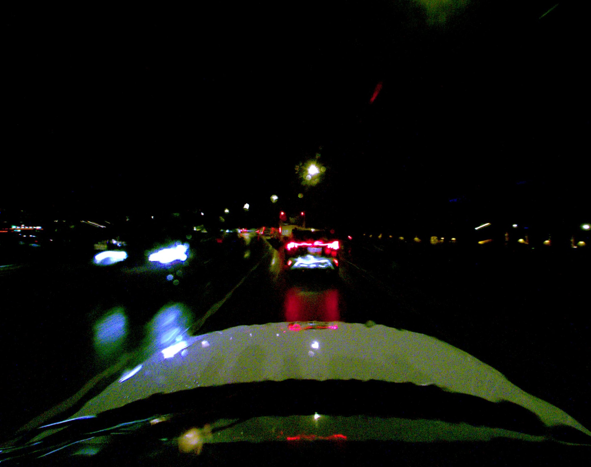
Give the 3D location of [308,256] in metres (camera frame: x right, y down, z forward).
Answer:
(0.36, 0.65, 7.15)

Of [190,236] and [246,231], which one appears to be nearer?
[190,236]

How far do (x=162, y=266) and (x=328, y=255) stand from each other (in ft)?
14.7

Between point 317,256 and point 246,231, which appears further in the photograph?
point 246,231

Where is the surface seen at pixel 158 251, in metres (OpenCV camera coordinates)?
(-3.63, 0.46, 6.82)

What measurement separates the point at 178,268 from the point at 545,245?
927 cm

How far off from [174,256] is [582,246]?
9402mm

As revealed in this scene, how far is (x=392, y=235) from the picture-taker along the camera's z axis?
1493 centimetres

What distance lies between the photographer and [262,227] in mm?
57433

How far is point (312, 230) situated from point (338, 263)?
47.2 inches

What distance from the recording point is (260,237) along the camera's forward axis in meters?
57.3

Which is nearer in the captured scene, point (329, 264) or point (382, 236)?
point (329, 264)

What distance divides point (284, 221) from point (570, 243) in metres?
19.2

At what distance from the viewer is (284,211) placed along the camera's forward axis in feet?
75.9

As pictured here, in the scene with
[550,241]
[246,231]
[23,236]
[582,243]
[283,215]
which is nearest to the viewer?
[582,243]

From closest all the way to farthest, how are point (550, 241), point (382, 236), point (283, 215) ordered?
point (550, 241)
point (382, 236)
point (283, 215)

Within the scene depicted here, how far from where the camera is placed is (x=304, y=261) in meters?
7.10

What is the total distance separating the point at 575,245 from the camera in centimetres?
508

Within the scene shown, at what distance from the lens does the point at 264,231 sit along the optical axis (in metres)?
57.5

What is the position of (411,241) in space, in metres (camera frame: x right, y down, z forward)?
(5.97, 0.40, 12.79)

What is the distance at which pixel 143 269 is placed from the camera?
267 inches

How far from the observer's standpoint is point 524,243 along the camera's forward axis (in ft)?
20.8

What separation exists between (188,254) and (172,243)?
0.76m
